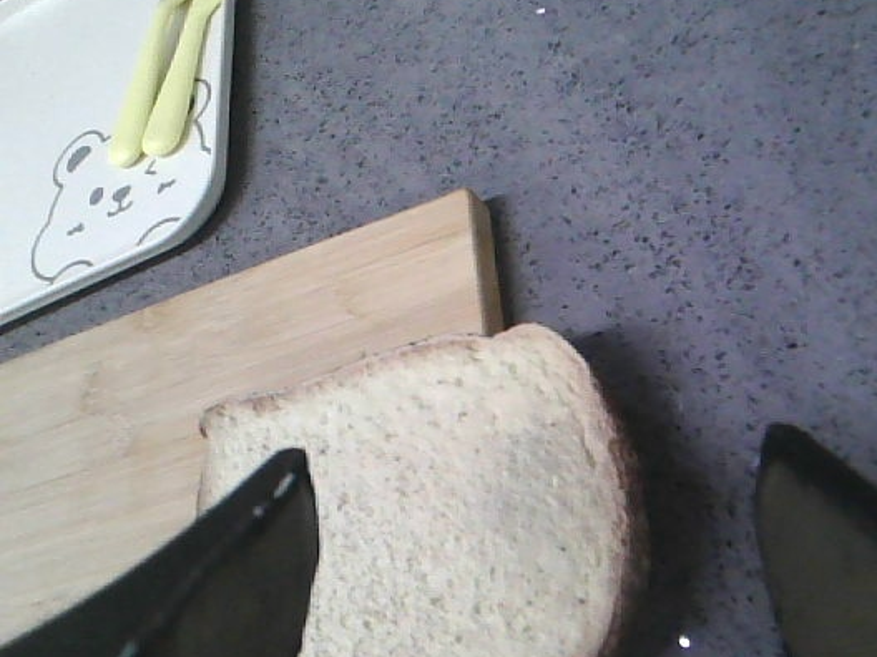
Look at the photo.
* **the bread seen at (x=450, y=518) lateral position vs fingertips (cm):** 2.4 left
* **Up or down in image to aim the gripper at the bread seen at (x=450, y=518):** down
